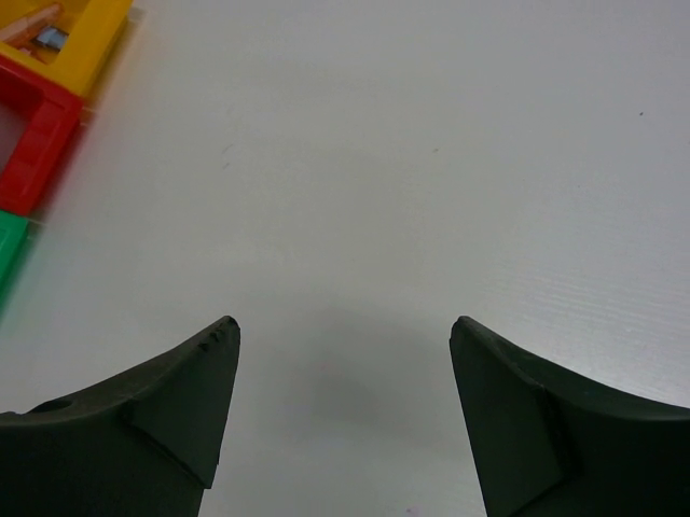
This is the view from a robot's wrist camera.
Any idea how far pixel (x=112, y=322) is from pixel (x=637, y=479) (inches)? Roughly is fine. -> 15 inches
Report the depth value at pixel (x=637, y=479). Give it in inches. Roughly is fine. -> 2 inches
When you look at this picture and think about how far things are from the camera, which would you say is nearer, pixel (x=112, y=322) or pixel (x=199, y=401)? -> Pixel (x=199, y=401)
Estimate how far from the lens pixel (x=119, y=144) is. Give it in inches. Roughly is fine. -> 16 inches
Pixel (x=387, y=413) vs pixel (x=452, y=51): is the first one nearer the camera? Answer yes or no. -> Yes
